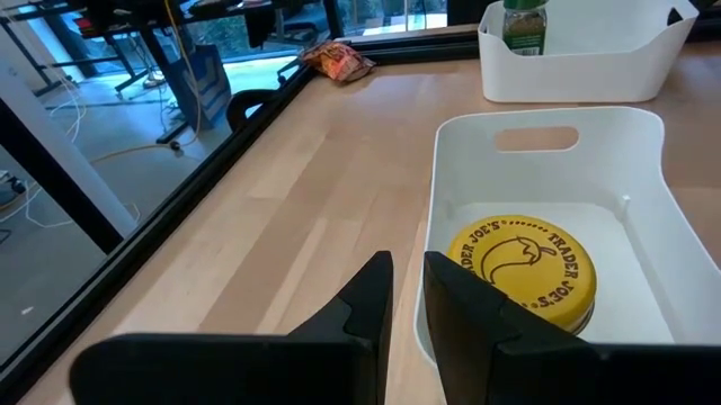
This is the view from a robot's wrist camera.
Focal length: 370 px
> Say the depth of the yellow-lidded jar at pixel 521,270. Reply in plain English.
Looks like 123mm.
> Quick one: pixel 400,297 nearer the lens than pixel 80,253?
yes
> I'd like the distance from the camera to pixel 572,71. Reply in plain English.
The camera is 382mm from pixel 572,71.
> How much greater is the camera distance to pixel 225,88 than to pixel 144,311? Reply in plain English.
Estimated 2517mm.
> Straight-line distance, pixel 572,71 to the yellow-lidded jar at pixel 521,270? Reply in plain English.
I get 349mm.
